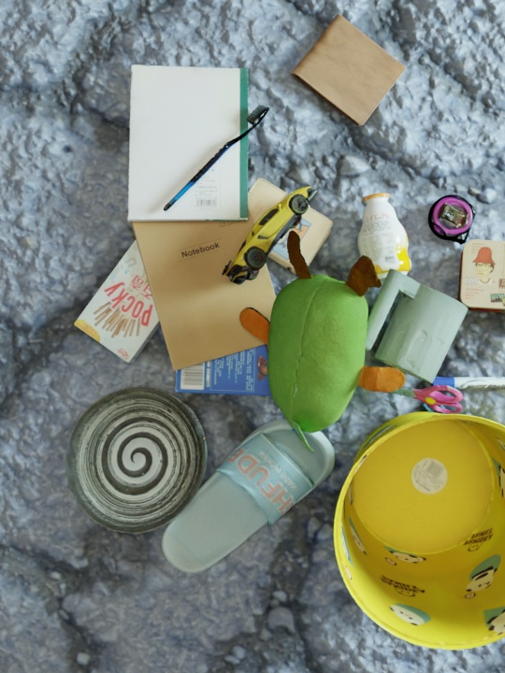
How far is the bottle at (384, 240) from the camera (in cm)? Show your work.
Opposite edges: (365, 195), (383, 277)
True size parallel to the image plane ≈ 10.5 cm
Size in the image = √((383 - 365)² + (277 - 195)²) = 84 px
Focal length ≈ 860 px
Depth = focal length · true size / size in the image = 860 · 10.5 / 84 = 107.5 cm
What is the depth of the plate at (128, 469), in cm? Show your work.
Opposite edges: (137, 386), (136, 533)
True size parallel to the image plane ≈ 18.1 cm
Size in the image = √((137 - 136)² + (533 - 386)²) = 147 px
Depth = focal length · true size / size in the image = 860 · 18.1 / 147 = 105.9 cm
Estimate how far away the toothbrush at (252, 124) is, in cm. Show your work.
Opposite edges: (163, 210), (267, 106)
True size parallel to the image plane ≈ 18.2 cm
Size in the image = √((267 - 163)² + (210 - 106)²) = 147 px
Depth = focal length · true size / size in the image = 860 · 18.2 / 147 = 106.5 cm
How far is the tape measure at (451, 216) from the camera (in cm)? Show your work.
Opposite edges: (457, 195), (443, 239)
True size parallel to the image plane ≈ 5.9 cm
Size in the image = √((457 - 443)² + (239 - 195)²) = 46 px
Depth = focal length · true size / size in the image = 860 · 5.9 / 46 = 110.3 cm
